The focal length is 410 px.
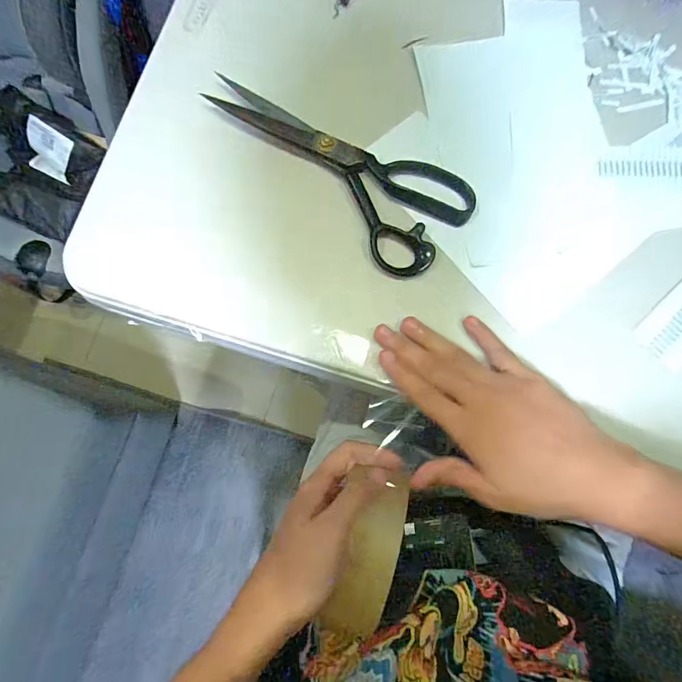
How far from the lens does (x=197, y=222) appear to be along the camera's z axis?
1.211 ft

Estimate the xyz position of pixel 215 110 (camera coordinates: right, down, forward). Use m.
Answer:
(-0.109, -0.200, 0.352)

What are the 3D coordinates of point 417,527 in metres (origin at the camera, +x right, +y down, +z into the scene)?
(0.073, 0.176, 0.382)

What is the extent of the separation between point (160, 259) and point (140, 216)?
42mm

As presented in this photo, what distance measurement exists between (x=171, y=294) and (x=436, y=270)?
0.762 ft

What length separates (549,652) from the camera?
0.346 metres

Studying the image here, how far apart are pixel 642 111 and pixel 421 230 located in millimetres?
239

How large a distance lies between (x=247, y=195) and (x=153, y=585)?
96.8 cm

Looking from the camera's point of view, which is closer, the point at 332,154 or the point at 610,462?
the point at 610,462

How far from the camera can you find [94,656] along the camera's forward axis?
852 mm

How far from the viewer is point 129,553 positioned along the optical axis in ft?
2.979

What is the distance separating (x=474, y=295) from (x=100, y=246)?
0.320m

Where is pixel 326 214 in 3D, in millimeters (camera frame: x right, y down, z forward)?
(-12, -110, 354)

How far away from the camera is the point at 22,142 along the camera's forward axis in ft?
2.928

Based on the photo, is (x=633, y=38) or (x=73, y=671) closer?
(x=633, y=38)

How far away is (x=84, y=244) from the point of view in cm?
34.4

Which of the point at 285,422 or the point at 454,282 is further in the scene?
the point at 285,422

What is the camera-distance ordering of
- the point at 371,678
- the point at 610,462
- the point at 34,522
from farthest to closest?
the point at 34,522
the point at 610,462
the point at 371,678

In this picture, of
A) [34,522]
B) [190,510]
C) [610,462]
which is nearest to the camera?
[610,462]

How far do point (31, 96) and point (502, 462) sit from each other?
3.745 ft

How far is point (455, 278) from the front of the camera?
13.26 inches

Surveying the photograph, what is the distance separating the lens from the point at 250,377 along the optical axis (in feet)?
3.480

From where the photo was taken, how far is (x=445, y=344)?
0.313 m
